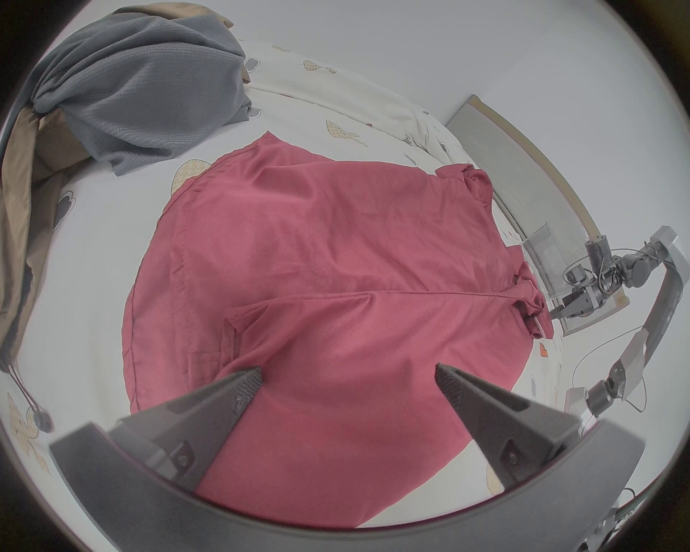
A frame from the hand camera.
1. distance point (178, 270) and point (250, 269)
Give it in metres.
0.040 m
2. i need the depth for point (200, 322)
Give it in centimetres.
7.1 cm
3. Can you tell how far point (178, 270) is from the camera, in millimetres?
76 mm
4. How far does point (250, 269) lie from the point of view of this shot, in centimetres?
9.3 cm
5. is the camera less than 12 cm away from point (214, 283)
yes
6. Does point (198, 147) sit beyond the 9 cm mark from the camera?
yes
